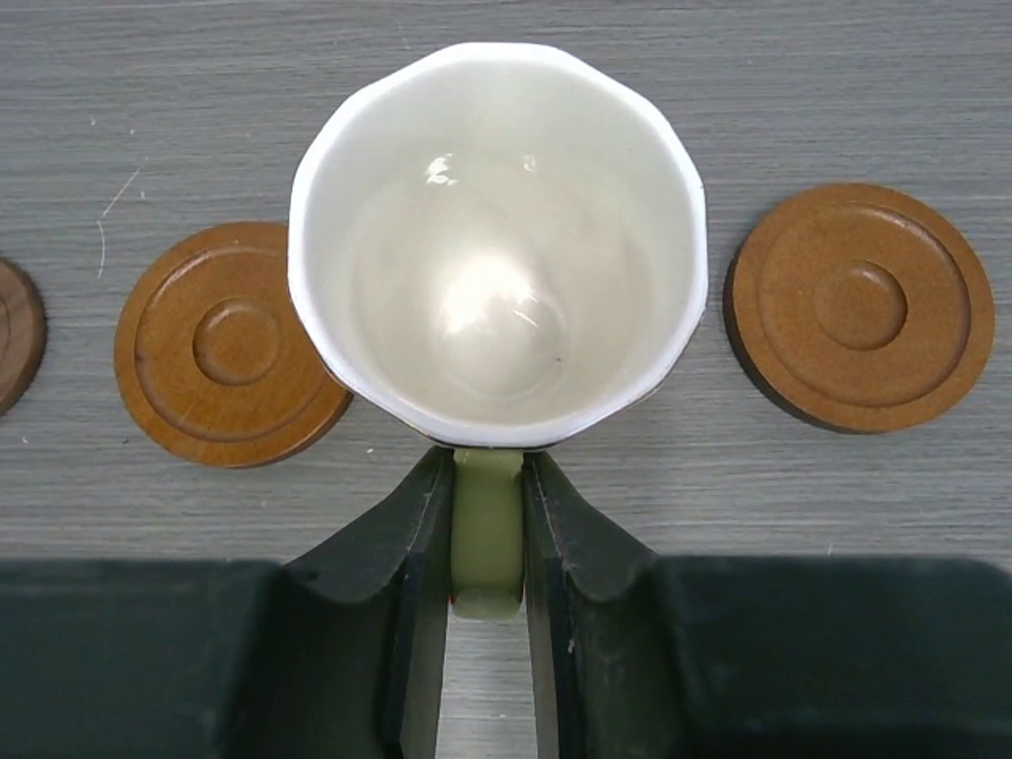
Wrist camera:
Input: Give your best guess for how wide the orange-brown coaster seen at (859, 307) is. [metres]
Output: 0.11 m
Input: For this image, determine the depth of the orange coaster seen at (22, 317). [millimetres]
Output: 276 mm
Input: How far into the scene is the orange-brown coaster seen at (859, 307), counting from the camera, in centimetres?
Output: 26 cm
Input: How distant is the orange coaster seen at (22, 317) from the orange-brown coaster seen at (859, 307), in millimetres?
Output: 368 mm
